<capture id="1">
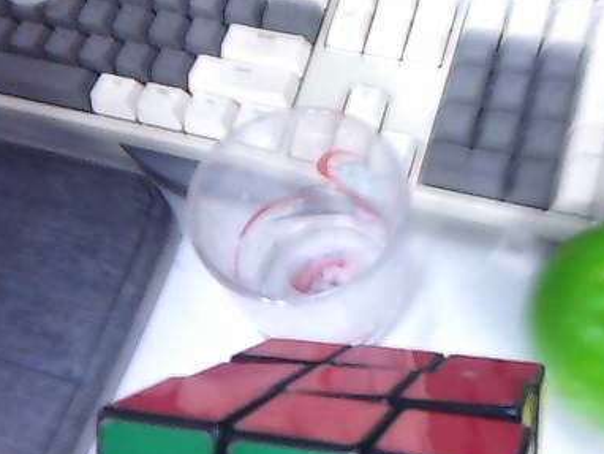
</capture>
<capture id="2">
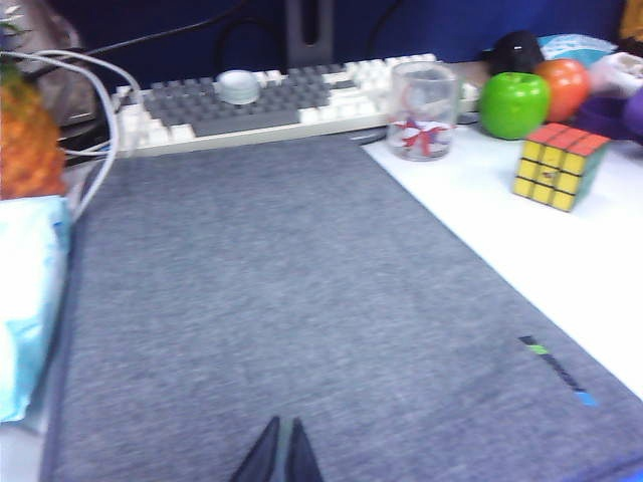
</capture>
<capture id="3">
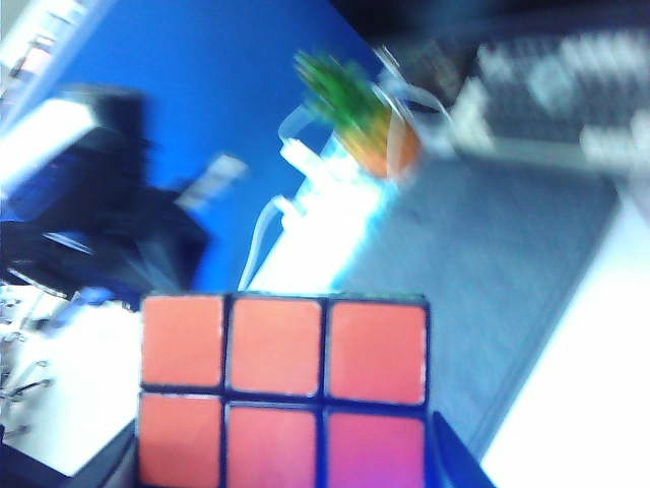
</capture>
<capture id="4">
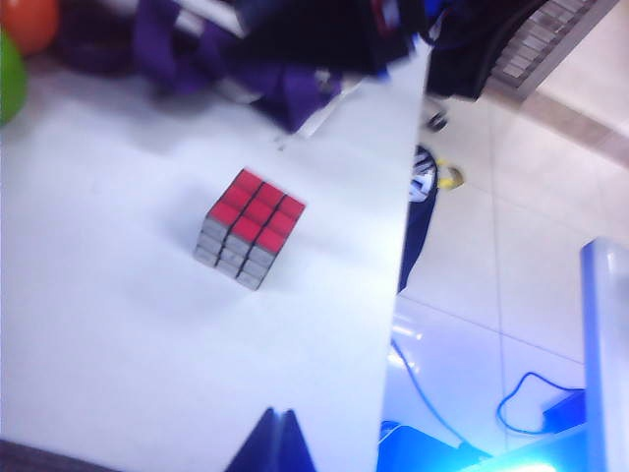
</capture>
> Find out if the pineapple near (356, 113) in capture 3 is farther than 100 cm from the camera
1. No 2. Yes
1. No
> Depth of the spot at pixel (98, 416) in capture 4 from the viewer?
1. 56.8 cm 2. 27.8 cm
2. 27.8 cm
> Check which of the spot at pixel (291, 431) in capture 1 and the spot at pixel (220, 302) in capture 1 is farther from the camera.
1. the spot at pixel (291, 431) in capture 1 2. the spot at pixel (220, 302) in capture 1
2. the spot at pixel (220, 302) in capture 1
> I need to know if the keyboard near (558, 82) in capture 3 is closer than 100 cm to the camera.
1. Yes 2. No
1. Yes
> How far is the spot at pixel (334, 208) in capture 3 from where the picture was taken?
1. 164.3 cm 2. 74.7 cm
2. 74.7 cm
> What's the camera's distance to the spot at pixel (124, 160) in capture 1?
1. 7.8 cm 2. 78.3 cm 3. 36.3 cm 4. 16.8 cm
3. 36.3 cm
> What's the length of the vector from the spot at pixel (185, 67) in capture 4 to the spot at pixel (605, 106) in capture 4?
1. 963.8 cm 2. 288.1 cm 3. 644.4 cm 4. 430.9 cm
2. 288.1 cm
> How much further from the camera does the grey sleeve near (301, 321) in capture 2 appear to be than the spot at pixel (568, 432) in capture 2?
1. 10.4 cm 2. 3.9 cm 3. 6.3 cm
3. 6.3 cm
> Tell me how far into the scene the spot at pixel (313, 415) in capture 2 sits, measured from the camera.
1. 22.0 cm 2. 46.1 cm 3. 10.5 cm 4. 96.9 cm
1. 22.0 cm
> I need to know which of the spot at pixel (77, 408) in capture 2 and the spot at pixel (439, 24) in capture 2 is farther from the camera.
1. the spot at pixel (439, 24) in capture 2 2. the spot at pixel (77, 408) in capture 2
1. the spot at pixel (439, 24) in capture 2
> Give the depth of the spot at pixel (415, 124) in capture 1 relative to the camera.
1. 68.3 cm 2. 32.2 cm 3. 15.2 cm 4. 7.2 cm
2. 32.2 cm
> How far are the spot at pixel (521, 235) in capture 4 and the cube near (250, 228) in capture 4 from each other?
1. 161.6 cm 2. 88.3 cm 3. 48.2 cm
1. 161.6 cm
